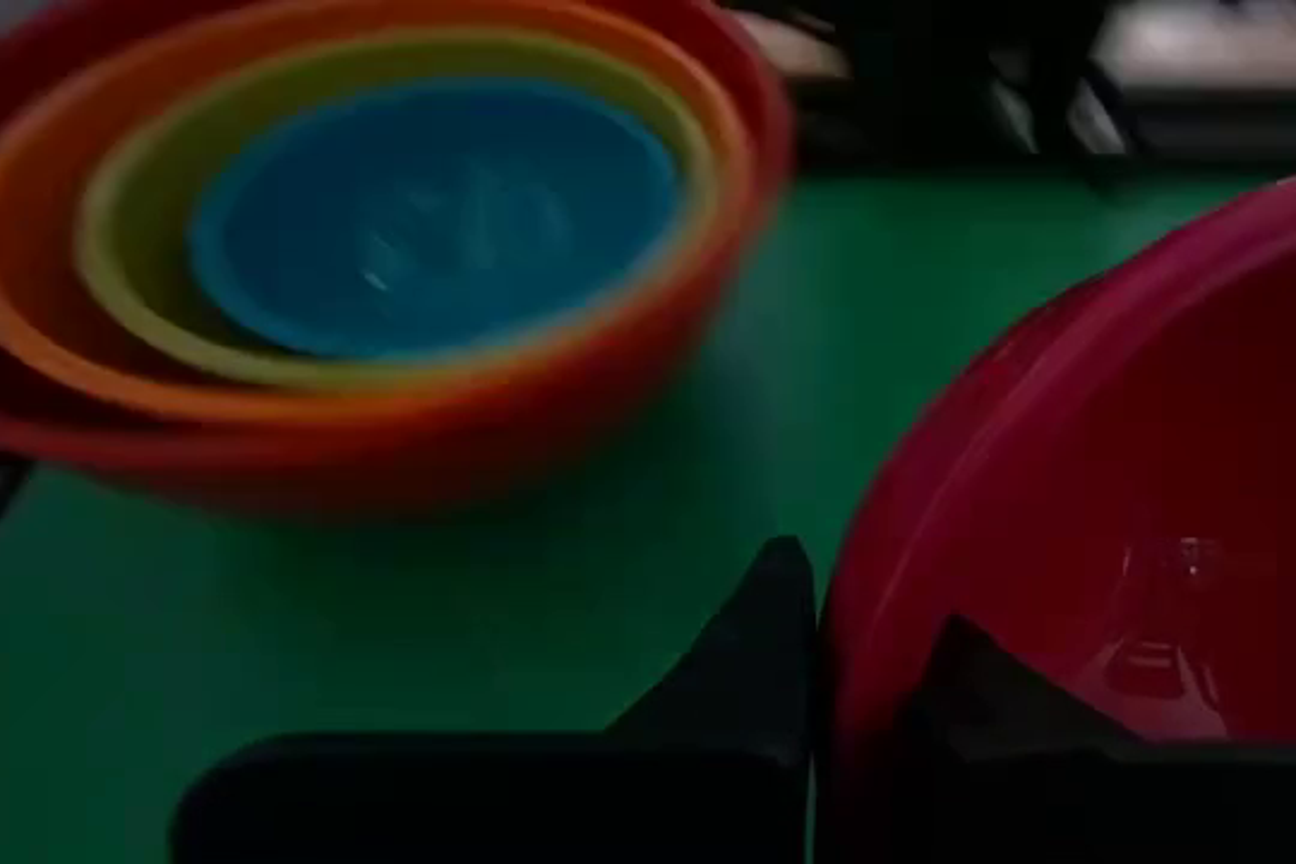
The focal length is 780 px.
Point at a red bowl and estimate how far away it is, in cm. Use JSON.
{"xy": [433, 459], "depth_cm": 18.0}
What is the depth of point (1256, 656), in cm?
12.6
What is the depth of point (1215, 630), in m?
0.127
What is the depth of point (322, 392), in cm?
17.0
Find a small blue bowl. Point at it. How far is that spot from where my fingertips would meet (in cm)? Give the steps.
Where the fingertips would meet: at (823, 569), depth ≈ 10.9 cm
Small blue bowl: at (421, 219), depth ≈ 26.9 cm
Ahead = object depth - fingertip depth = 26.9 - 10.9 = 16.0 cm
Right of the fingertips ≈ -12.4 cm
Down from the fingertips ≈ -9.4 cm
Distance = sqrt(ahead^2 + right^2 + down^2) = sqrt(16.0^2 + (-12.4)^2 + (-9.4)^2) = 22.3 cm
